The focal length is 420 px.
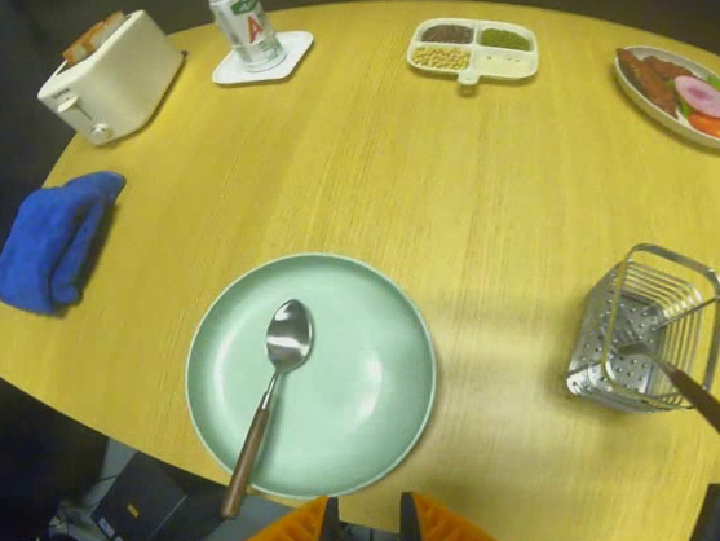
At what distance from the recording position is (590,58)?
1.416ft

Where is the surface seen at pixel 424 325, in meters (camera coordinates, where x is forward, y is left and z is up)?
(0.299, -0.046, -0.045)

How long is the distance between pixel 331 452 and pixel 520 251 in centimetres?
24.1

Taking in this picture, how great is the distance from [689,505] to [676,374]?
15.3 cm

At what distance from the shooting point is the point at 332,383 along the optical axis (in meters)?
0.314

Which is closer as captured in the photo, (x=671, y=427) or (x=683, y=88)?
(x=671, y=427)

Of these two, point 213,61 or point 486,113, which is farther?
point 213,61

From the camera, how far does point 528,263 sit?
1.100 ft

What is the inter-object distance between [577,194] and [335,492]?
1.163ft

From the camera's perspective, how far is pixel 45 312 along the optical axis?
1.297ft

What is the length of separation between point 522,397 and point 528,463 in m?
0.058

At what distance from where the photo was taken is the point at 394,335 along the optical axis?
0.321 meters

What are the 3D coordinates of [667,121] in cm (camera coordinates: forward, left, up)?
(35.1, -33.1, 21.0)

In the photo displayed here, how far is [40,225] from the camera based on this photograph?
1.309 ft

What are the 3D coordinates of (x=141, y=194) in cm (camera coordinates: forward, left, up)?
(46.5, 26.5, 11.6)

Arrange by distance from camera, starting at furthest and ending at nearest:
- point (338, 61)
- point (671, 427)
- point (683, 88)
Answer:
point (338, 61) > point (683, 88) > point (671, 427)

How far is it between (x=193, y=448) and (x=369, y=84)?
48.2cm

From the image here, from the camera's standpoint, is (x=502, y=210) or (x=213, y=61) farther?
(x=213, y=61)

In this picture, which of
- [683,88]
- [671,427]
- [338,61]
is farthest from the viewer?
[338,61]

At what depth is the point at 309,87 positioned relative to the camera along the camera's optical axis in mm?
487

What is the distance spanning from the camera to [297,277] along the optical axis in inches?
14.03

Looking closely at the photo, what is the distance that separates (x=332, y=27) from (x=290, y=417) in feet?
2.016

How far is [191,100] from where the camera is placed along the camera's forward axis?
0.536m
